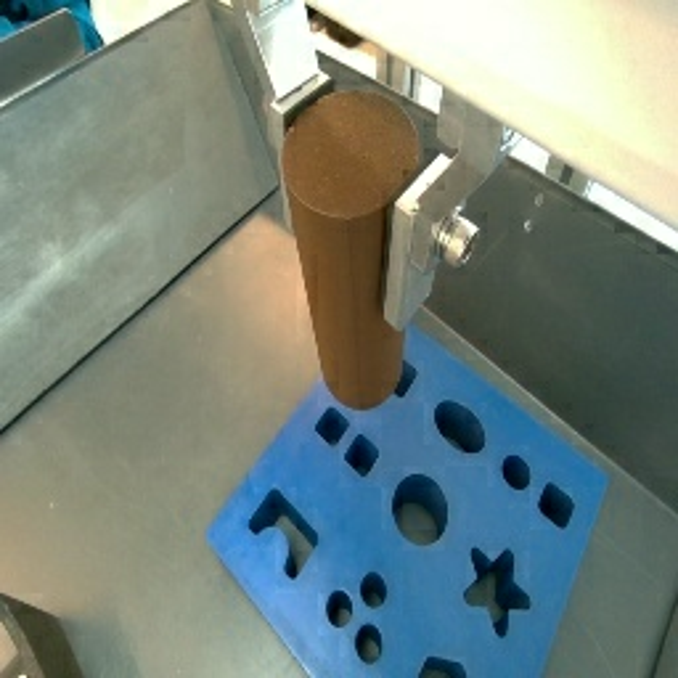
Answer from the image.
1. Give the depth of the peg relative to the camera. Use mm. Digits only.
124
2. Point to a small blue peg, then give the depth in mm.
not in the image
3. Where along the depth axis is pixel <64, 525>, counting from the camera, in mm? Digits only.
381
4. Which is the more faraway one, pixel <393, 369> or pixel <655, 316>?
pixel <655, 316>
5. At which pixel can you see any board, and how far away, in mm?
<570, 544>, 305 millimetres
